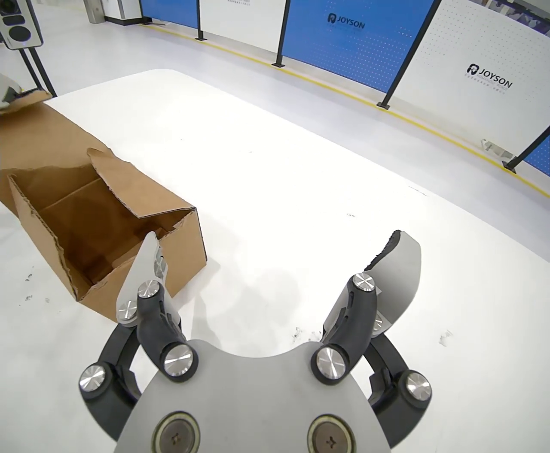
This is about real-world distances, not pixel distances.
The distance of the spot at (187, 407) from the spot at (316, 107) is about 2.3 metres.
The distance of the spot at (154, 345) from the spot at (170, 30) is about 4.6 metres.
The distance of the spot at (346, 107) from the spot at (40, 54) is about 3.7 metres.
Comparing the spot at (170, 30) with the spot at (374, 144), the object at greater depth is the spot at (170, 30).
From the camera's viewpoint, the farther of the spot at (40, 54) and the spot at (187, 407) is the spot at (40, 54).
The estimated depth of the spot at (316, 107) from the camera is 1.9 metres.
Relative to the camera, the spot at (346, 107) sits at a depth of 2.0 metres.
